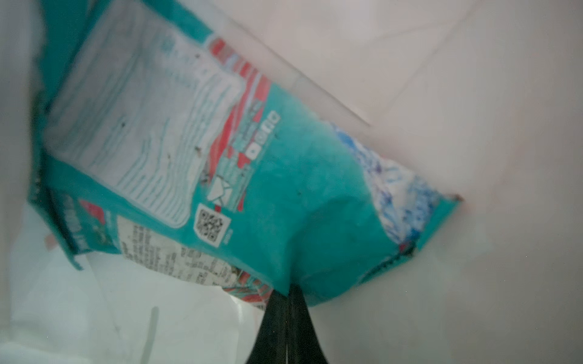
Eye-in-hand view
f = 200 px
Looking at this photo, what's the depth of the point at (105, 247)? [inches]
It's roughly 3.4 in from the lens.

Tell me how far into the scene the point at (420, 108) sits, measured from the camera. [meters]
The point at (420, 108) sits about 0.068 m away.

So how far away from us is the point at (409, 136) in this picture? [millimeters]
The camera is 70 mm from the point at (409, 136).

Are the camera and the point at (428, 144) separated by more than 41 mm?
yep

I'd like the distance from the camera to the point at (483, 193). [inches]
Maybe 2.2 in.

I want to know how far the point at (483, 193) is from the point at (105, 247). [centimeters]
13.7 cm

